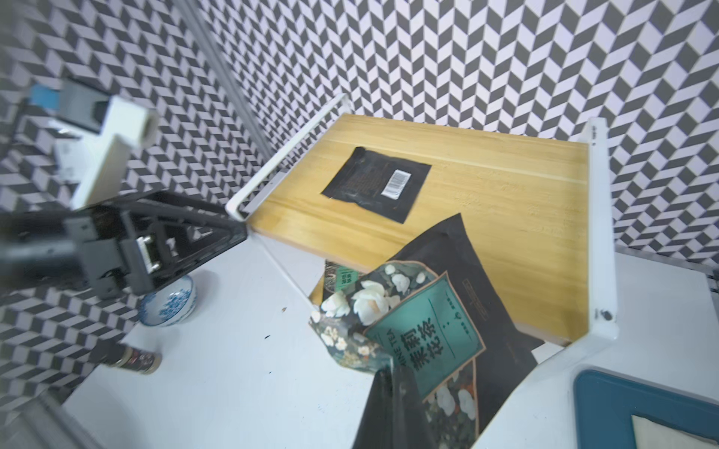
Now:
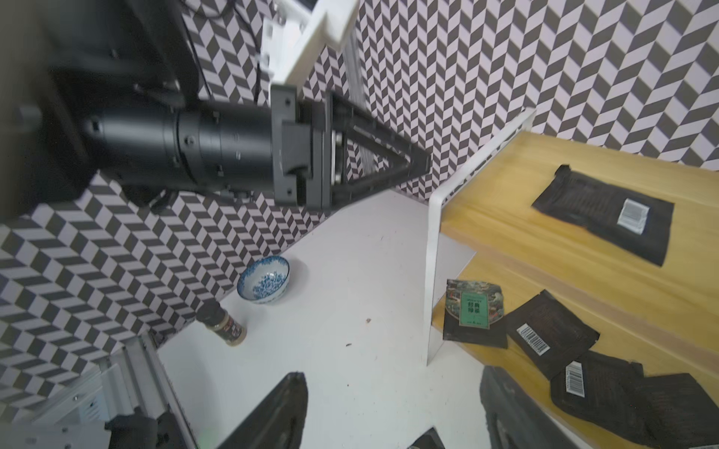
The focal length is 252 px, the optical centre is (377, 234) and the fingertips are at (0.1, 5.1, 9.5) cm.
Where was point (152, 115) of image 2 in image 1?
out of view
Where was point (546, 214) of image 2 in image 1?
[332, 198]
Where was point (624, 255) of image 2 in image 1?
[381, 220]
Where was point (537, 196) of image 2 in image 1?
[329, 183]
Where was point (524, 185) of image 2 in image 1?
[327, 173]
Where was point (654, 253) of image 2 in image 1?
[400, 213]
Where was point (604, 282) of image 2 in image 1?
[359, 246]
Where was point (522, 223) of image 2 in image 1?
[313, 210]
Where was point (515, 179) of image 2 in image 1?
[322, 167]
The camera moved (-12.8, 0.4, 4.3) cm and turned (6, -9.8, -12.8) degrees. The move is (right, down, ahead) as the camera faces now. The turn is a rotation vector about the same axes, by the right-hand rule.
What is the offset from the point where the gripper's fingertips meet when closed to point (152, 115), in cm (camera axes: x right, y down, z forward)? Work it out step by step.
In image 1: out of view, so can't triangulate
Depth ~ 14.8 cm
Right of the camera ~ -13.3 cm
Down from the camera ~ -6.6 cm
Offset = (right, down, depth) - fingertips = (-13.3, -6.6, 14.8) - (0.1, 5.1, 9.5) = (-13.4, -11.7, 5.3) cm
Between the fingers? no
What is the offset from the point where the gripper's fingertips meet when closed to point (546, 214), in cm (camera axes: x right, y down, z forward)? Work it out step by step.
In image 1: (332, 198)
Lens distortion: small
Without the rotation = (332, 198) rotated by (-6, 9.8, 12.8) degrees = (381, 221)
Parallax in x = 381 - 546 = -165 px
Pixels from centre = 381 - 377 = 4 px
Depth = (focal length * move right - pixels from centre * move ahead) / parallax = (252 * (-12.8) - 4 * 4.3) / (-165) = (-3225.6 - 17.2) / (-165) = -3242.8 / (-165) = 19.7 cm
Right of the camera = (x - centre x) * depth / focal length = (546 - 377) * 19.7 / 252 = 13.2 cm
Down from the camera = (y - centre y) * depth / focal length = (214 - 234) * 19.7 / 252 = -1.6 cm
Offset = (right, down, depth) - fingertips = (13.2, -1.6, 19.7) - (0.1, 5.1, 9.5) = (13.1, -6.7, 10.2) cm
Between the fingers? no
